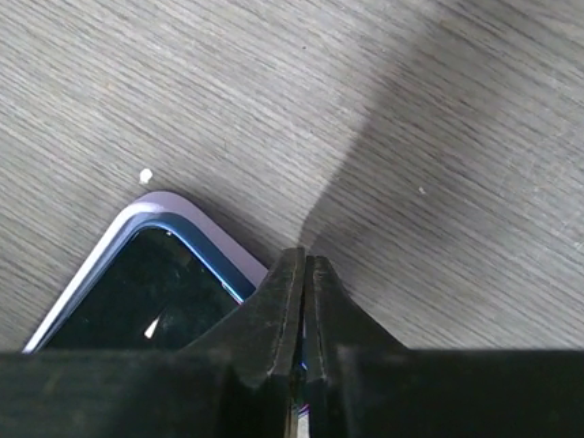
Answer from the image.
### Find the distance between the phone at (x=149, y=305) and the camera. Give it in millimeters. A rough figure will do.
163 millimeters

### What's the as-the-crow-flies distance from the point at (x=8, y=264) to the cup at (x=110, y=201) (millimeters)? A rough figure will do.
Not in view

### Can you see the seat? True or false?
False

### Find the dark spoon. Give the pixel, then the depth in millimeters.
Not in frame

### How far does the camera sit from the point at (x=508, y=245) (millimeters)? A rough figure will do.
138 millimeters

